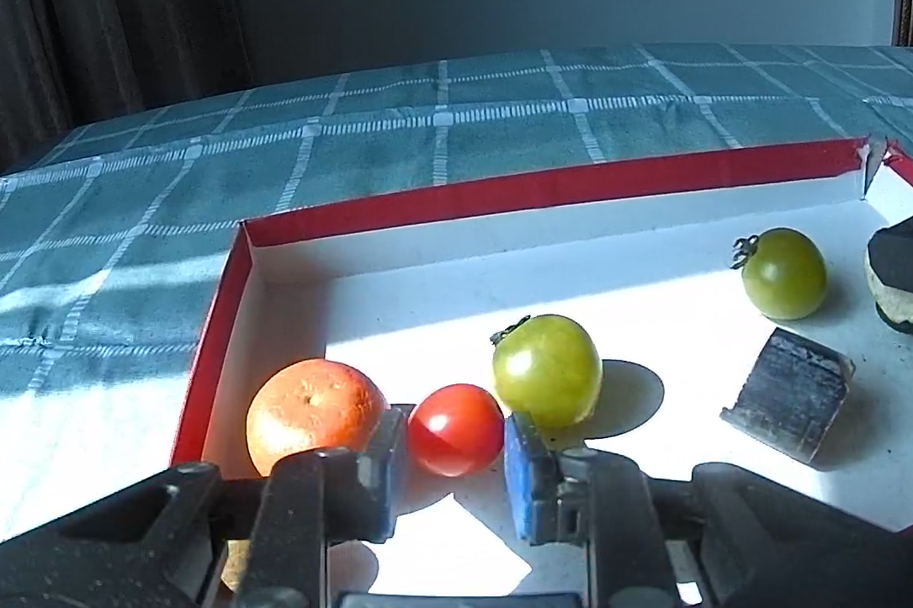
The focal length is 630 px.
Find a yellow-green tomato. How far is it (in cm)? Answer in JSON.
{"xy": [546, 370], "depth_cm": 17.9}
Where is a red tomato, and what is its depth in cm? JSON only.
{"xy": [456, 429], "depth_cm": 15.3}
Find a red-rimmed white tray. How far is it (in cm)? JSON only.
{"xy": [561, 185], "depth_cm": 26.8}
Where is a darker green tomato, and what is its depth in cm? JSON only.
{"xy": [784, 273], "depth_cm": 20.8}
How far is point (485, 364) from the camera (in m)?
0.220
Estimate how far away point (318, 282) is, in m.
0.269
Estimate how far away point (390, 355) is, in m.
0.229
